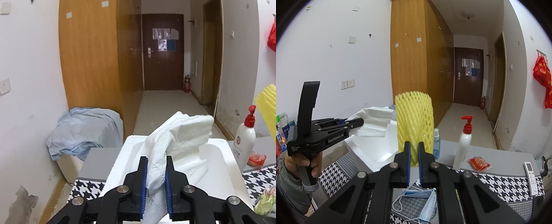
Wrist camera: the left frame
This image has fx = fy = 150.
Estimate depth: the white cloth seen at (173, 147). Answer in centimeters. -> 12
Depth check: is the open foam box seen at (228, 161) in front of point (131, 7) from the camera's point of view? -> Yes
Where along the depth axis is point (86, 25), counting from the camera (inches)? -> 43
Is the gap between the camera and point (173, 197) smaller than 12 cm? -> Yes
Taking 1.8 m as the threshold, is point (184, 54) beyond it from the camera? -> Yes
